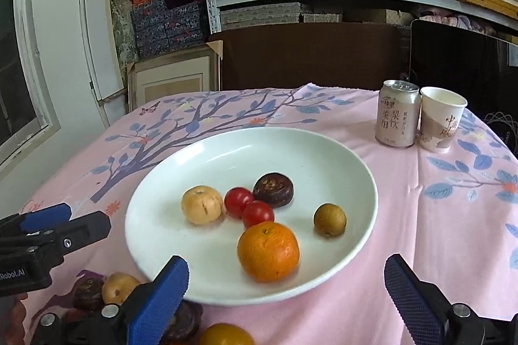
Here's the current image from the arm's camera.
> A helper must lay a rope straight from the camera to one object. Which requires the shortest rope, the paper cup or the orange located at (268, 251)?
the orange
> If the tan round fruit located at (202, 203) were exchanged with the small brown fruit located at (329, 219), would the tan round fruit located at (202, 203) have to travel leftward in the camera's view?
no
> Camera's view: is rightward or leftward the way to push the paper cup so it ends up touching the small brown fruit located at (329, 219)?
leftward
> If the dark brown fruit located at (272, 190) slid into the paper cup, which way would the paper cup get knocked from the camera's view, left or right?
right
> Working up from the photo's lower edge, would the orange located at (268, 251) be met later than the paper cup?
no
